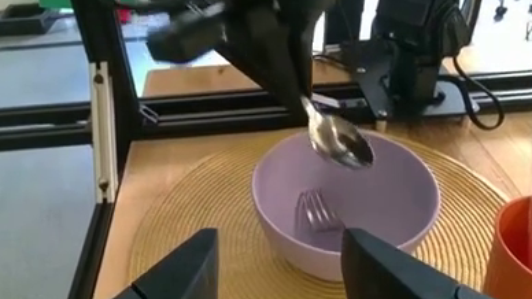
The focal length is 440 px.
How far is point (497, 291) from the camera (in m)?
0.276
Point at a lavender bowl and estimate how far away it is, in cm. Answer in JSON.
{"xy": [383, 196], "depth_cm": 40.1}
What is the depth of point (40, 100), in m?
2.266
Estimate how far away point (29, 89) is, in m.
2.363
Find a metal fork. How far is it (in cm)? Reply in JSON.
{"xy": [316, 216], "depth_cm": 42.1}
